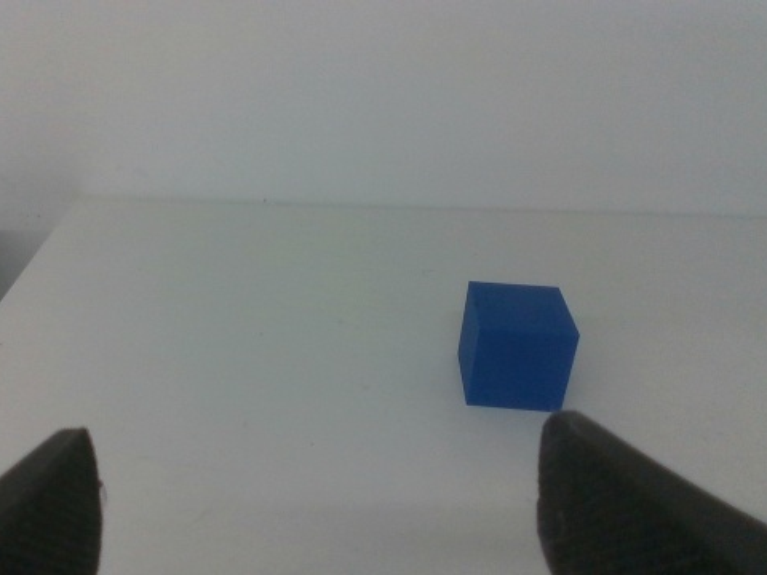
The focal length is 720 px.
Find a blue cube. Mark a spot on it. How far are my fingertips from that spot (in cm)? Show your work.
Where the fingertips would meet: pixel (325, 475), depth ≈ 11.9 cm
Blue cube: pixel (520, 334), depth ≈ 36.3 cm
Ahead = object depth - fingertip depth = 36.3 - 11.9 = 24.4 cm
Right of the fingertips ≈ 10.6 cm
Down from the fingertips ≈ -0.7 cm
Distance = √(ahead² + right² + down²) = √(24.4² + 10.6² + (-0.7)²) = 26.6 cm
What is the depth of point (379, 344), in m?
0.446
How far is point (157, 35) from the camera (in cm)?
56.1
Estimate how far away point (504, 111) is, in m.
0.585
